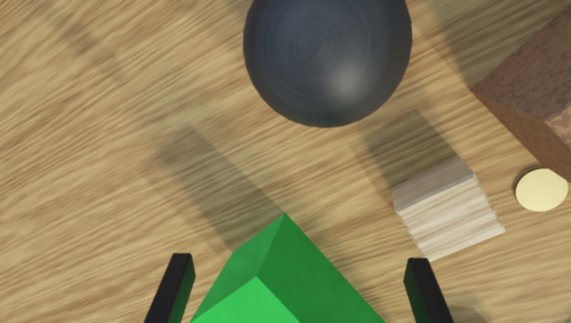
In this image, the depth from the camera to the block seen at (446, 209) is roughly 7 inches.
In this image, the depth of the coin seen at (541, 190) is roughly 7 inches.
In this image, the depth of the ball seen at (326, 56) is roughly 5 inches.
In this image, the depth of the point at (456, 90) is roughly 7 inches.
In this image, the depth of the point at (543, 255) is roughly 8 inches.
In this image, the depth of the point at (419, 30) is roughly 7 inches.
